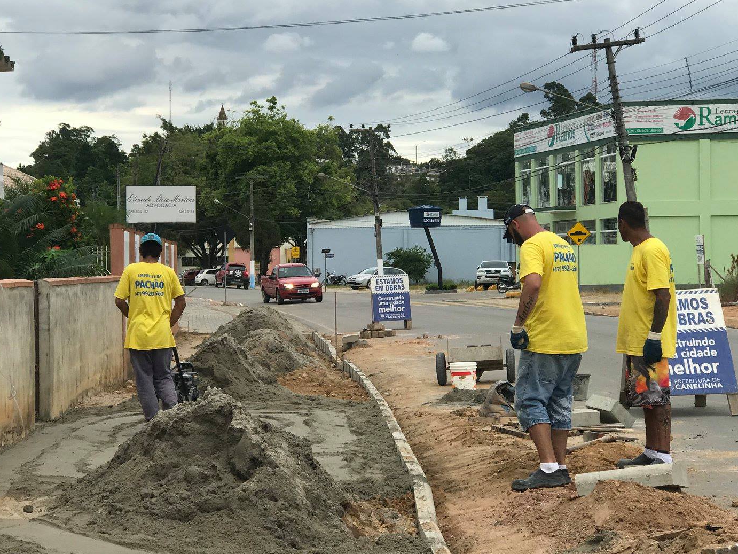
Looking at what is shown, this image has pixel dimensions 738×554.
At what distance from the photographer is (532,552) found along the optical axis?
6.02 metres

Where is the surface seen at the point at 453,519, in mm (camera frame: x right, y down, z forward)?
(576, 1649, 7223)

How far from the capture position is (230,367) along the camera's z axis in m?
14.0

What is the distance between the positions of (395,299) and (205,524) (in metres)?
19.5

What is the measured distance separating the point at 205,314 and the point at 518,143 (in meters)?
33.5

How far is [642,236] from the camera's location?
764cm

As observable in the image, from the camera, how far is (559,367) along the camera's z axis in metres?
7.23

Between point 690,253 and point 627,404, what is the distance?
4483 centimetres

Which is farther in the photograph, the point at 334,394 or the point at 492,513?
the point at 334,394

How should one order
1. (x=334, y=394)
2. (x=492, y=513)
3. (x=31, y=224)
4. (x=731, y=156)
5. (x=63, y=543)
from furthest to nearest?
(x=731, y=156)
(x=31, y=224)
(x=334, y=394)
(x=492, y=513)
(x=63, y=543)

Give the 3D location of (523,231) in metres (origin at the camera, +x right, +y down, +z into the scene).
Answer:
(1.08, -0.32, 7.35)

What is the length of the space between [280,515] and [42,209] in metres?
15.2

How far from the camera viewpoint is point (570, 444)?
9103 millimetres

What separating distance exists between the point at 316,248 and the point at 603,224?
28045 millimetres

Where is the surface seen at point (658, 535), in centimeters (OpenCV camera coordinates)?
(151, 135, 555)

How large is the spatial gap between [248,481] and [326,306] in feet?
115

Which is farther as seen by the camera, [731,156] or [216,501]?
[731,156]

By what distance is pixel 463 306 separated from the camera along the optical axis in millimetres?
39185

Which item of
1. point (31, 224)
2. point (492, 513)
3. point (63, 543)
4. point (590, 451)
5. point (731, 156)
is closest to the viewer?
point (63, 543)

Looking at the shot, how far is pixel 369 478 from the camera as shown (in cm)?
813

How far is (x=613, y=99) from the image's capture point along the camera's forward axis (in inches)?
1416

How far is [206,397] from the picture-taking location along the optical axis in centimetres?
732

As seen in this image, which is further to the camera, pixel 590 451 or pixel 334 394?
pixel 334 394
